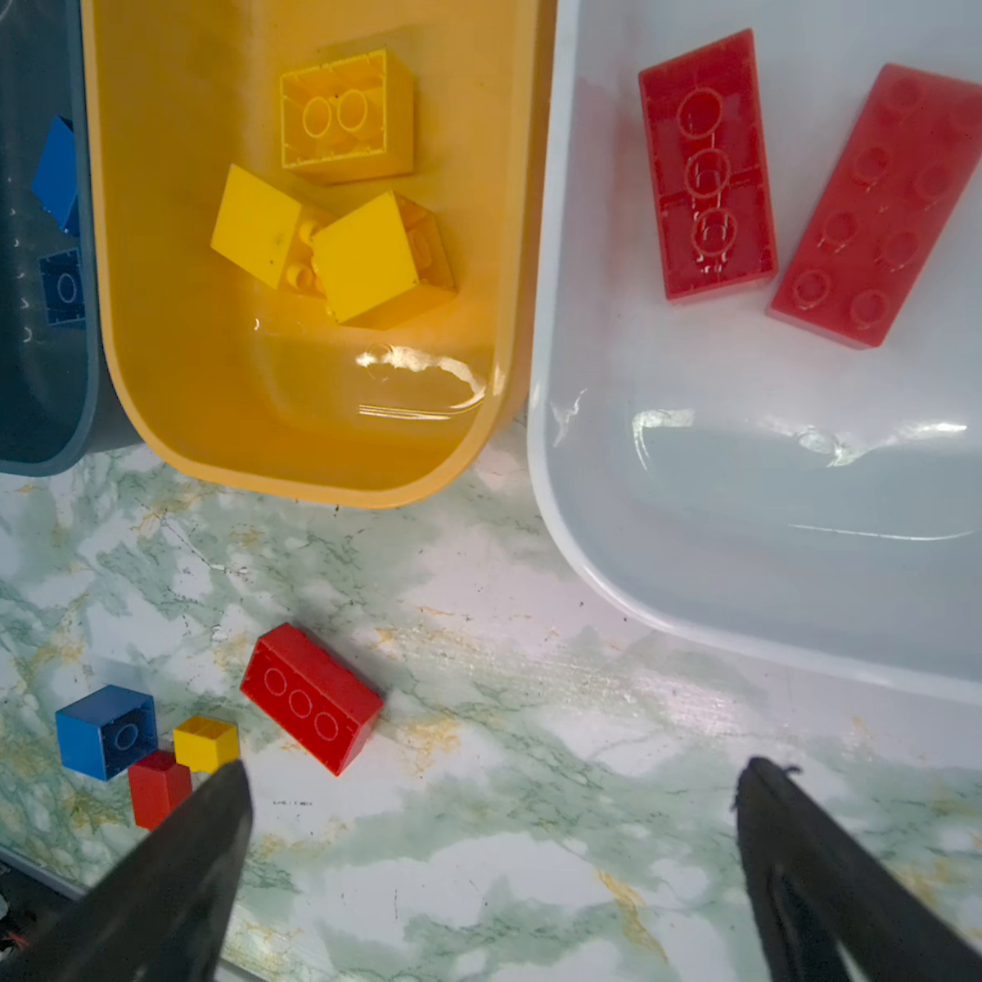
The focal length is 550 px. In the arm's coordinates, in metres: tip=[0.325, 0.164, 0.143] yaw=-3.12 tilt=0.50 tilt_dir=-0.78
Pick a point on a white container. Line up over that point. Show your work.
White container: at (941, 513)
Going straight down, the gripper lands at: (600, 577)
Gap right in the picture ≈ 0.106 m
Gap up in the picture ≈ 0.031 m
Picture right, in the arm's axes = (cos(yaw), sin(yaw)) = (cos(-3.12), sin(-3.12)) = (-1.000, -0.022)
Picture up, in the arm's axes = (-sin(yaw), cos(yaw)) = (0.022, -1.000)
Move = gap right · picture right + gap up · picture up = 0.106 · (-1.000, -0.022) + 0.031 · (0.022, -1.000) = (-0.105, -0.033) m
New position = tip + move = (0.325, 0.164) + (-0.105, -0.033) = (0.220, 0.131) m
Length of the move = √((-0.105)² + (-0.033)²) = 0.110 m
Lined up before the move (within 0.02 m)? 0.110 ≥ 0.02, so no
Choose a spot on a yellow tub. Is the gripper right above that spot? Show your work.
Yellow tub: at (286, 403)
Going straight down, the gripper lands at: (600, 577)
Gap right in the picture ≈ -0.146 m
Gap up in the picture ≈ 0.064 m
Picture right, in the arm's axes = (cos(yaw), sin(yaw)) = (cos(-3.12), sin(-3.12)) = (-1.000, -0.022)
Picture up, in the arm's axes = (-sin(yaw), cos(yaw)) = (0.022, -1.000)
Move = gap right · picture right + gap up · picture up = -0.146 · (-1.000, -0.022) + 0.064 · (0.022, -1.000) = (0.147, -0.061) m
New position = tip + move = (0.325, 0.164) + (0.147, -0.061) = (0.472, 0.103) m
Length of the move = √(0.147² + (-0.061)²) = 0.159 m
Lined up (within 0.02 m)? 0.159 ≥ 0.02, so no
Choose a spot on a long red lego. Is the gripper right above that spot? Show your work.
Long red lego: at (925, 128)
Going straight down, the gripper lands at: (600, 577)
Gap right in the picture ≈ 0.086 m
Gap up in the picture ≈ 0.131 m
Picture right, in the arm's axes = (cos(yaw), sin(yaw)) = (cos(-3.12), sin(-3.12)) = (-1.000, -0.022)
Picture up, in the arm's axes = (-sin(yaw), cos(yaw)) = (0.022, -1.000)
Move = gap right · picture right + gap up · picture up = 0.086 · (-1.000, -0.022) + 0.131 · (0.022, -1.000) = (-0.083, -0.133) m
New position = tip + move = (0.325, 0.164) + (-0.083, -0.133) = (0.242, 0.031) m
Length of the move = √((-0.083)² + (-0.133)²) = 0.157 m
Lined up (within 0.02 m)? 0.157 ≥ 0.02, so no
